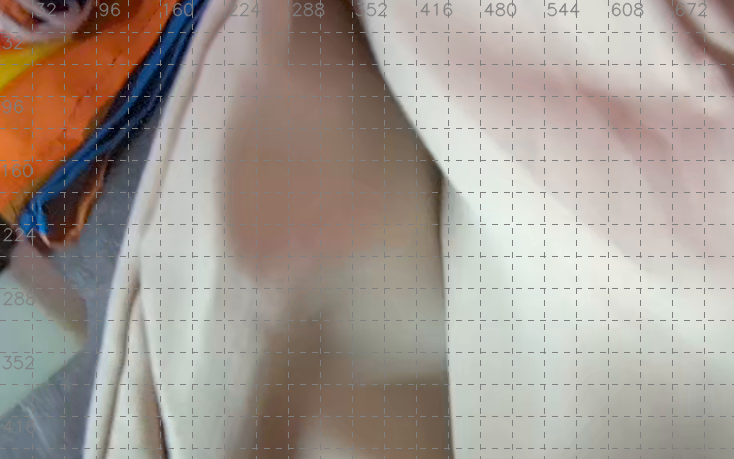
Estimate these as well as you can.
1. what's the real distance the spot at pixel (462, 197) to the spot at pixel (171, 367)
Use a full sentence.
The real-world distance between the spot at pixel (462, 197) and the spot at pixel (171, 367) is approximately 48 mm.
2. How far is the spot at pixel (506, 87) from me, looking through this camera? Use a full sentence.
Relative to the camera, the spot at pixel (506, 87) sits at a depth of 94 mm.
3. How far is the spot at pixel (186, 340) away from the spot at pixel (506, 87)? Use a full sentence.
Going straight from the spot at pixel (186, 340) to the spot at pixel (506, 87) covers 57 mm.
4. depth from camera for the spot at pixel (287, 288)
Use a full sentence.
The distance from the camera to the spot at pixel (287, 288) is 96 mm.
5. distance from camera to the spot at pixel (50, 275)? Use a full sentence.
The depth at the spot at pixel (50, 275) is 137 mm.
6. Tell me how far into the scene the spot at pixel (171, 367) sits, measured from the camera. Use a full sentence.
Seen from the camera, the spot at pixel (171, 367) lies at a depth of 91 mm.
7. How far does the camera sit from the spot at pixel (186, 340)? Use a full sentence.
The spot at pixel (186, 340) is at a depth of 92 mm.
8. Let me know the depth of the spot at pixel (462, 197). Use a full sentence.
From the viewpoint of this photo, the spot at pixel (462, 197) is 103 mm away.
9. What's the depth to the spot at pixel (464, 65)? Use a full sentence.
From the viewpoint of this photo, the spot at pixel (464, 65) is 99 mm away.
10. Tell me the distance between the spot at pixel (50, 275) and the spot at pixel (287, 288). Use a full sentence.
Between the spot at pixel (50, 275) and the spot at pixel (287, 288), the distance is 64 mm.
